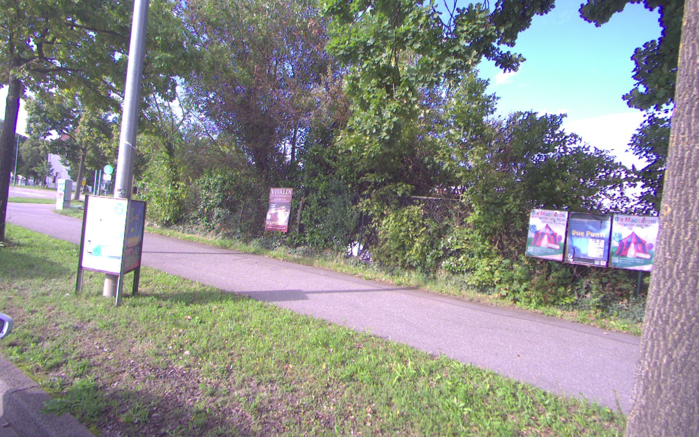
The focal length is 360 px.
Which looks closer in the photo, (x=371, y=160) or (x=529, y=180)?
(x=529, y=180)

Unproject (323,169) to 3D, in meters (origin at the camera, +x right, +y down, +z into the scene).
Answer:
(-0.75, -1.53, 9.80)

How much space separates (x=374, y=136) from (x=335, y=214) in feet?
16.6

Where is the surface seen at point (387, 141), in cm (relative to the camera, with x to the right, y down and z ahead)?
(42, -97, 414)

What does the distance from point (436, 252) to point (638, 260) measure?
335cm

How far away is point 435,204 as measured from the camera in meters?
8.68

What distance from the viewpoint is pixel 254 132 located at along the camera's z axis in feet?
36.2

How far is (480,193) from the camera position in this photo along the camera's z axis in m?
7.02

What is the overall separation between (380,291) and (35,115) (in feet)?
104

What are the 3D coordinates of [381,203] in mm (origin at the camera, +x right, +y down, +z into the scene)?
(705, -552, 8275)

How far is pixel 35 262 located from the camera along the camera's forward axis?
6.07 meters

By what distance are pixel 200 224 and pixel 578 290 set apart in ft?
34.9

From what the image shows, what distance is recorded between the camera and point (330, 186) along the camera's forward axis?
9.33 meters

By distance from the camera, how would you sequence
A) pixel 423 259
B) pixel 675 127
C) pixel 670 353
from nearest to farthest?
pixel 675 127, pixel 670 353, pixel 423 259

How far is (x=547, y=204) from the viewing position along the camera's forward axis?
6.97m

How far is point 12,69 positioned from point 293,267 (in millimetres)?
6340

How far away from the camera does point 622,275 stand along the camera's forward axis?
20.5ft

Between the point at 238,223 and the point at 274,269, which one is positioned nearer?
the point at 274,269

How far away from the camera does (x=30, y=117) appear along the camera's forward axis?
2584cm

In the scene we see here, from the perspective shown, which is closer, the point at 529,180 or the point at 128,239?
the point at 128,239

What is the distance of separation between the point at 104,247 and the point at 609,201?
7.62 metres

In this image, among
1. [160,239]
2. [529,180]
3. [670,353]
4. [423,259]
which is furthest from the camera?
[160,239]

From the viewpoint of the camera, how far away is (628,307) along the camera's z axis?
585 cm
